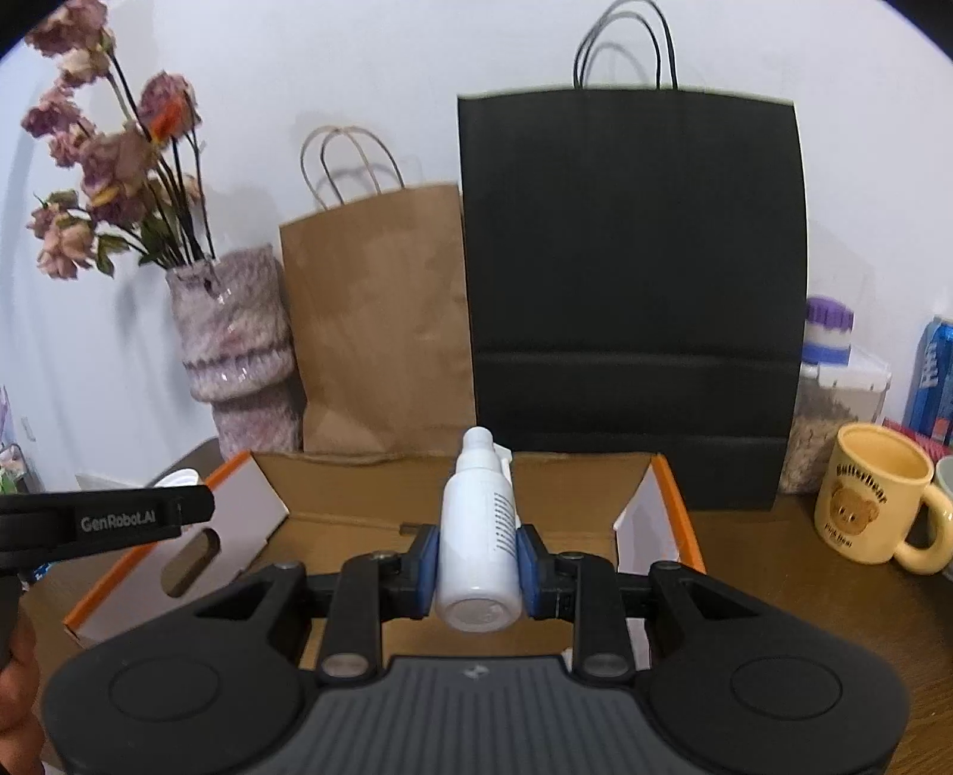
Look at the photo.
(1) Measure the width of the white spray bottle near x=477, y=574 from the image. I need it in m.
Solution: 0.023
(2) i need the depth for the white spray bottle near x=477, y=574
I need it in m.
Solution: 0.114
